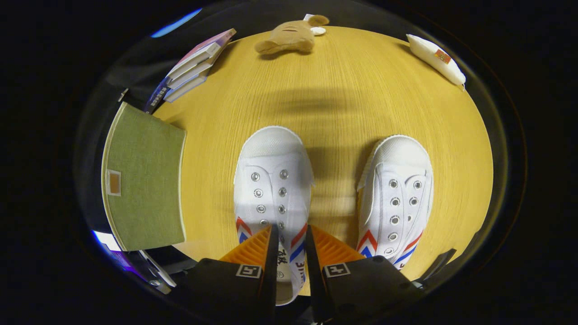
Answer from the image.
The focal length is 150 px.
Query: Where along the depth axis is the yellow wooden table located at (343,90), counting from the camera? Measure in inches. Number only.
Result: 7.1
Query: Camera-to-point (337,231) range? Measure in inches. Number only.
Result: 6.2
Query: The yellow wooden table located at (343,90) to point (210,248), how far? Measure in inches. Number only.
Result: 15.1
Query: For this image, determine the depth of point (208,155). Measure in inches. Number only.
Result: 9.0
